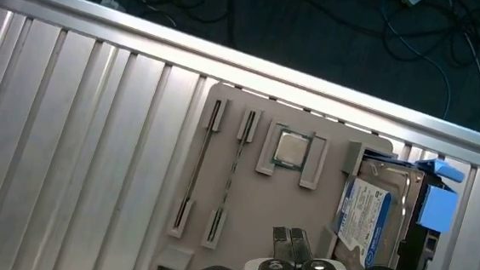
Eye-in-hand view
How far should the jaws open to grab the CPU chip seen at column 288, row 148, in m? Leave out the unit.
0.033
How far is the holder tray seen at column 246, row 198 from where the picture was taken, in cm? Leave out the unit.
35.5
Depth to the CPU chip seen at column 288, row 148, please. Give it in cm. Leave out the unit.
35.0
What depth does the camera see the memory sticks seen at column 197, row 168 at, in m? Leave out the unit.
0.346
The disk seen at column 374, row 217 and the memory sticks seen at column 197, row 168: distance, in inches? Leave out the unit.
7.1
